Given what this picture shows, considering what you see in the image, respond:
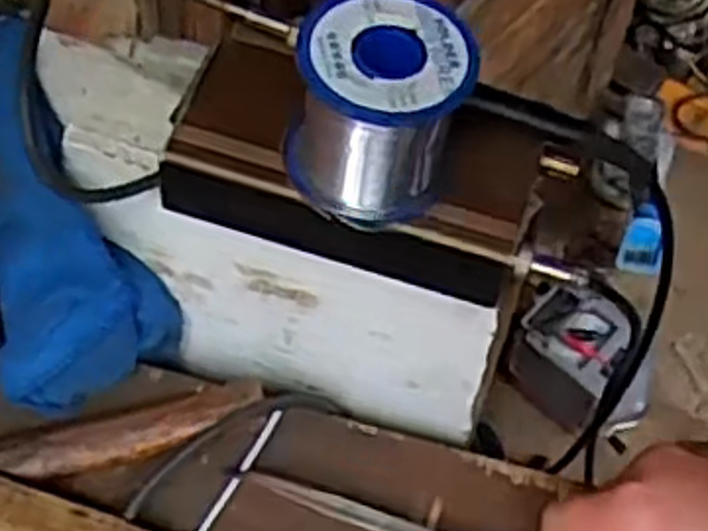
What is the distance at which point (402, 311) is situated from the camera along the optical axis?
475 mm

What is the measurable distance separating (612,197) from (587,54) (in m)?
0.205

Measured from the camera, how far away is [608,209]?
4.081 feet

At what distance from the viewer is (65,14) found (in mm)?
658

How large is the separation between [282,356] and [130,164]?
0.432 feet

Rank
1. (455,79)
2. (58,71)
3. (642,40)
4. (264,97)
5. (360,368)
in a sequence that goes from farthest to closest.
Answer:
1. (642,40)
2. (360,368)
3. (58,71)
4. (264,97)
5. (455,79)

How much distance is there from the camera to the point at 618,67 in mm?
1194

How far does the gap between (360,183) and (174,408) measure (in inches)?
6.23

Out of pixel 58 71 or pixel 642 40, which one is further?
pixel 642 40

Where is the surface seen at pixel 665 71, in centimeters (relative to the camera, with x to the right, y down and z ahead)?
(34.7, -21.6, 120.1)

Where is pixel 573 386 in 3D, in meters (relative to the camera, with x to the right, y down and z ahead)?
(0.222, 0.122, 1.102)

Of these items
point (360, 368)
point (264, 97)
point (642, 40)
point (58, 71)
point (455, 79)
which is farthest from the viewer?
point (642, 40)

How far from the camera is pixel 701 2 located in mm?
1136

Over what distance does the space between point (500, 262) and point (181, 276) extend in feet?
0.555

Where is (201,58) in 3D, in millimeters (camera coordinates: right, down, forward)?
(-61, -84, 441)

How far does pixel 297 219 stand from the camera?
42.1 cm

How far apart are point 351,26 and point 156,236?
160 millimetres

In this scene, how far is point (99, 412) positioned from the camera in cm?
50.0

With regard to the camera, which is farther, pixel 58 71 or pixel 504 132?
pixel 58 71

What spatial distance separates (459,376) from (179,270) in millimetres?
138

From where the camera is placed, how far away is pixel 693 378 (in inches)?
46.92

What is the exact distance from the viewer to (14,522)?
1.490 feet
